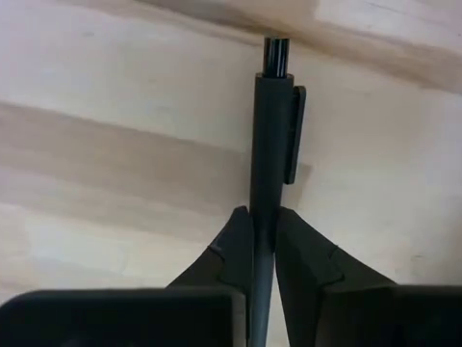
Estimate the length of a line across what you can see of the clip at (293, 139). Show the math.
Physical size: about 3.2 cm
Opposite edges: (289, 184), (300, 86)
Size in the image = sqrt((300 - 289)^2 + (184 - 86)^2) = 99 px
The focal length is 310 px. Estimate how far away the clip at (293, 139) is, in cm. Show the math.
Depth = focal length * physical size / size in the image = 310 * 3.2 / 99 = 10.0 cm
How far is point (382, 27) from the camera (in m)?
0.084
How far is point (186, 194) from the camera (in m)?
0.115
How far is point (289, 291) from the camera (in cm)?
9.0
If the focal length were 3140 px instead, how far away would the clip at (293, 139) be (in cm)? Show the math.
Depth = focal length * physical size / size in the image = 3140 * 3.2 / 99 = 101.5 cm
